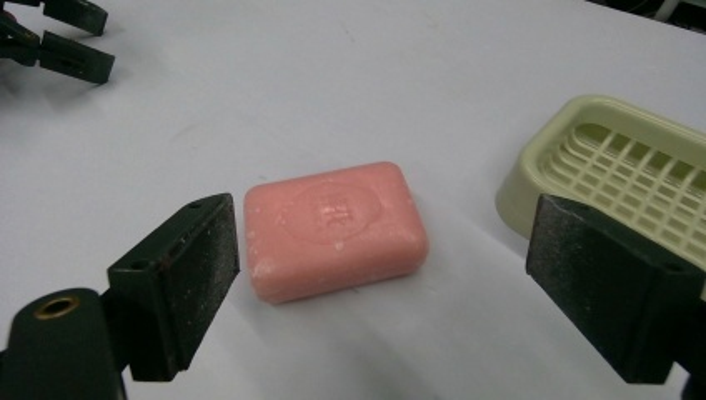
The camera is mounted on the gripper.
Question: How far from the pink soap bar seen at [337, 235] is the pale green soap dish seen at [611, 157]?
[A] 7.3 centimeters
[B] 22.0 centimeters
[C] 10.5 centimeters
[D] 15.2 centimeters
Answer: D

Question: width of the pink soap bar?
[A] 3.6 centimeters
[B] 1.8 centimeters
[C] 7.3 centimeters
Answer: C

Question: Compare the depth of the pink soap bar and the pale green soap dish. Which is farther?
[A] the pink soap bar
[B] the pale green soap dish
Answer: B

